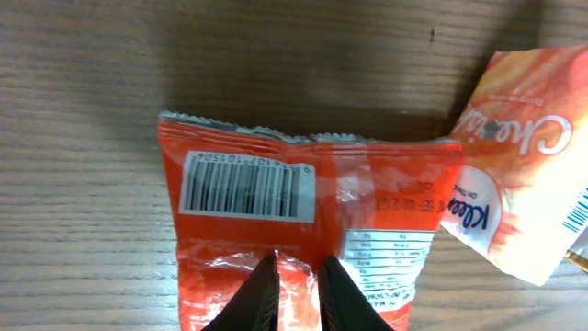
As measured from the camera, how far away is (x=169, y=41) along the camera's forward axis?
10.3 centimetres

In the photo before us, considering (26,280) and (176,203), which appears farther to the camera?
(26,280)

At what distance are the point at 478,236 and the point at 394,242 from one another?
0.030 meters

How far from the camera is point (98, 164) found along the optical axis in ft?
0.362

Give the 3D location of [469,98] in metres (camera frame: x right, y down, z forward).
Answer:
(0.075, -0.029, 0.128)

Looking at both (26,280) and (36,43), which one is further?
(26,280)

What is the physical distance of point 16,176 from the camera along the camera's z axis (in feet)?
0.351

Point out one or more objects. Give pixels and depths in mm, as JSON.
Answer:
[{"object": "tissue pack", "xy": [524, 175], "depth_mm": 94}, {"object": "bench", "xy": [83, 74], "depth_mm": 101}, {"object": "red pouch", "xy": [275, 211], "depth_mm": 93}]

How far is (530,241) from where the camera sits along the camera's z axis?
94mm

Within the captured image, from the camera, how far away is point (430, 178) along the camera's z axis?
0.332ft

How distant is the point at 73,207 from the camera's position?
0.113m

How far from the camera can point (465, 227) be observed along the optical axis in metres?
0.106

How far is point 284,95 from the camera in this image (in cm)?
11.5

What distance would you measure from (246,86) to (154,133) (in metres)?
0.038

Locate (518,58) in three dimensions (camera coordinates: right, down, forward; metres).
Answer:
(0.083, -0.040, 0.110)

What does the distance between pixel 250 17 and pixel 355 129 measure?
2.29 inches

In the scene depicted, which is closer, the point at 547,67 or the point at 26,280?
the point at 547,67
